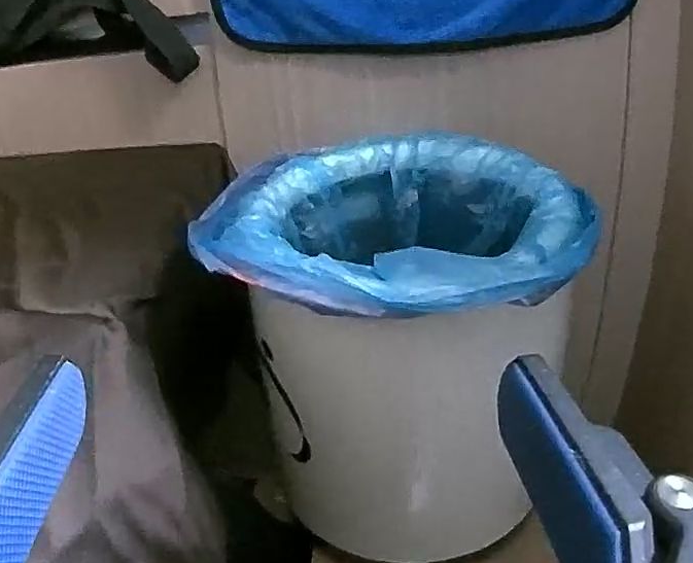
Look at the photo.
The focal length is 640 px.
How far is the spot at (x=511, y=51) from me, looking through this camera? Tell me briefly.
Around 49.2 centimetres.
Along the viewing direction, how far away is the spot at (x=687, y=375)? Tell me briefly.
50.4 centimetres from the camera.
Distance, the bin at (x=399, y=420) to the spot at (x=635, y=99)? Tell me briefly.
Best guess: 34.7 centimetres.
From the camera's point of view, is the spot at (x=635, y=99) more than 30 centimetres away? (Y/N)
Y.
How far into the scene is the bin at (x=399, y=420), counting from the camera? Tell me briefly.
Maybe 38.7 centimetres.
